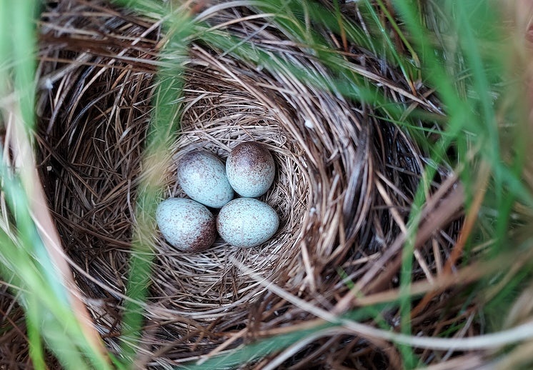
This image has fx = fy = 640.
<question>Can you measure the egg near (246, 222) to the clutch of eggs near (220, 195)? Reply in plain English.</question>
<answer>From the egg near (246, 222) to the clutch of eggs near (220, 195) it is 1.7 centimeters.</answer>
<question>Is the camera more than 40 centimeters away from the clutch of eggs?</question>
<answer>no</answer>
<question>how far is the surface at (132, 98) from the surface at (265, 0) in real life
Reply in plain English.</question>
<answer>The direct distance between the surface at (265, 0) and the surface at (132, 98) works out to 5.5 centimeters.</answer>
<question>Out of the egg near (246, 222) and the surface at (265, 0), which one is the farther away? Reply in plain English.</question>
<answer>In terms of distance to the camera, between the egg near (246, 222) and the surface at (265, 0) the larger belongs to the egg near (246, 222).</answer>
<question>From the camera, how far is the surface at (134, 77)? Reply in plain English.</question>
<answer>The range from the camera to the surface at (134, 77) is 19.6 centimeters.</answer>
